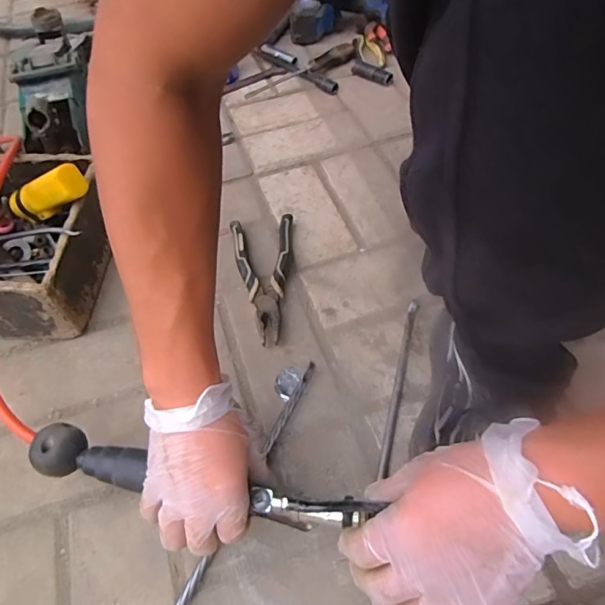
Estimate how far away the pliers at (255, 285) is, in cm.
56.6
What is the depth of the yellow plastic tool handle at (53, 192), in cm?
55.2
